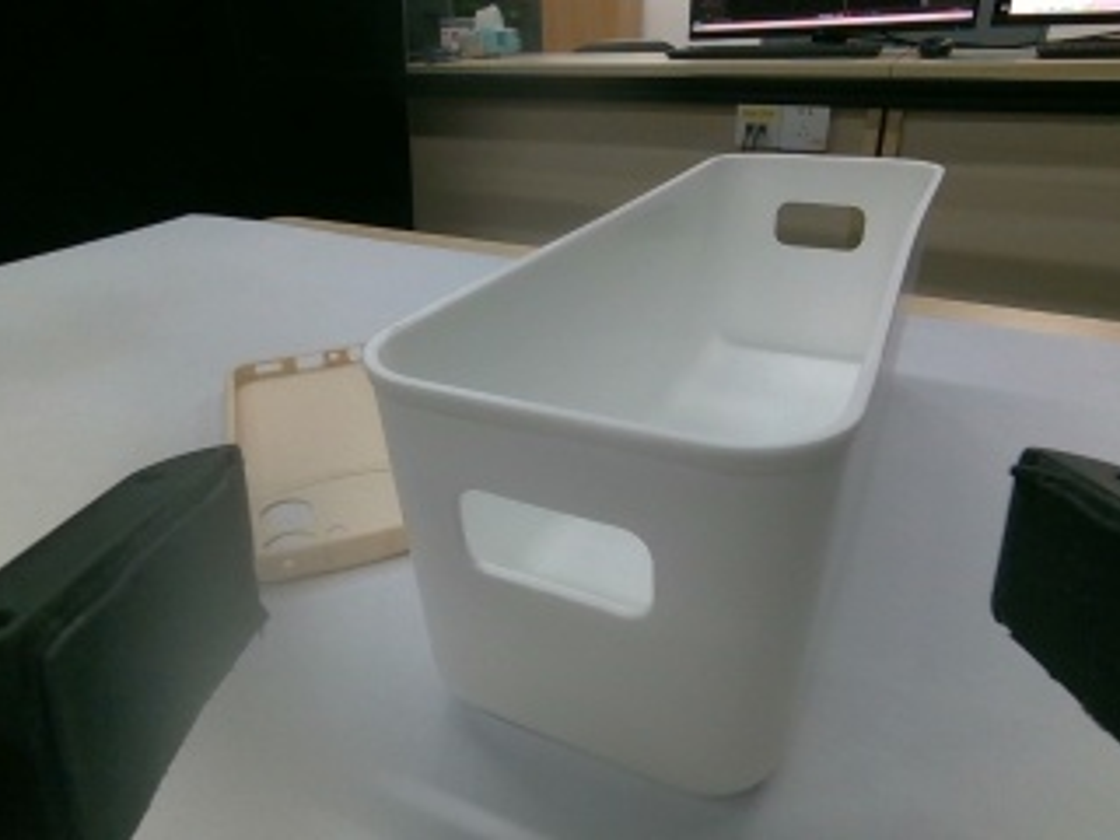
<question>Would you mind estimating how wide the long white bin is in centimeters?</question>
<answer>Somewhere near 9.3 cm.</answer>
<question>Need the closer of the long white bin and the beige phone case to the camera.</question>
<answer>The long white bin is in front.</answer>
